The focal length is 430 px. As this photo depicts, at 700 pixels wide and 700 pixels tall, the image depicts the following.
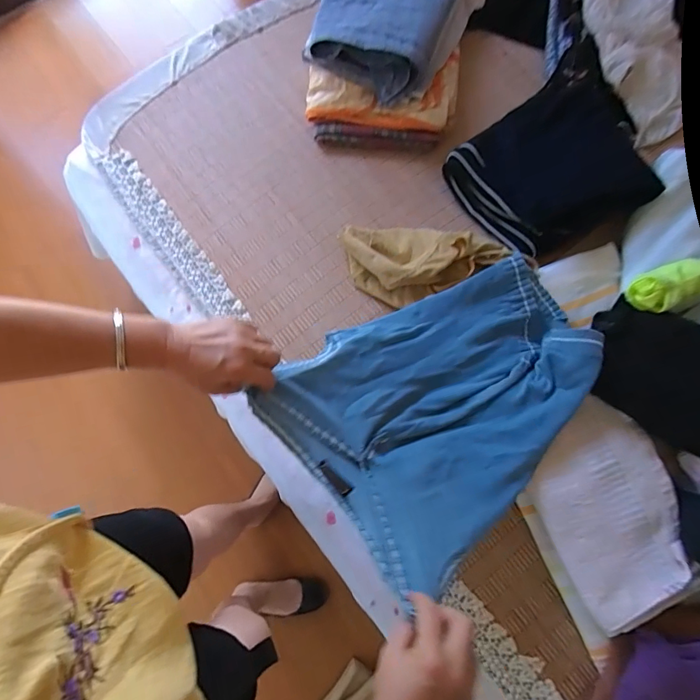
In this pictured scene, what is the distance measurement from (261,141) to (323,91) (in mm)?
141

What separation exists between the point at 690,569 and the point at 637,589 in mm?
75

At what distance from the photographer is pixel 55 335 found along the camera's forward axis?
359 millimetres

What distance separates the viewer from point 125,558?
36.3cm

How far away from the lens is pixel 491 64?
856 mm

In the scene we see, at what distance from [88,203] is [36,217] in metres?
1.173

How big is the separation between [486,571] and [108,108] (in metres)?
1.030

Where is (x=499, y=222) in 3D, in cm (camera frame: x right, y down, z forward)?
(25.3, -21.6, 73.4)

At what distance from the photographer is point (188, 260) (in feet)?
2.462

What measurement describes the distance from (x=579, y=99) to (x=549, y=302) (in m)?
0.385

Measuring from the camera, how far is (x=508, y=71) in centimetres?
86.9

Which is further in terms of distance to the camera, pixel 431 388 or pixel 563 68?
pixel 563 68

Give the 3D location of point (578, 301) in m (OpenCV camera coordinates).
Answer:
(0.356, -0.075, 0.674)

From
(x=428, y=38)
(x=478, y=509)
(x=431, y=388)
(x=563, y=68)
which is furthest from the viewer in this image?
(x=563, y=68)

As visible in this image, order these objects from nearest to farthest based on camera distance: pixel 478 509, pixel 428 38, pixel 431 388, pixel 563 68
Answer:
pixel 478 509 < pixel 431 388 < pixel 428 38 < pixel 563 68

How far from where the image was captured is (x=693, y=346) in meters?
0.635

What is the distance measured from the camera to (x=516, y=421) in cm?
59.5

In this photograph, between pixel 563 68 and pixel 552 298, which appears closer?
pixel 552 298

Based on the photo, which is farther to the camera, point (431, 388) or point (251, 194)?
point (251, 194)

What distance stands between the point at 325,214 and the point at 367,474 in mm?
467

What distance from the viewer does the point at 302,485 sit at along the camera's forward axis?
0.677 metres

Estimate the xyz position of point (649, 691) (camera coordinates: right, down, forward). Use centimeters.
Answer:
(38.8, 44.3, 56.0)

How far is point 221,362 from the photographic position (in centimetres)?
42.1
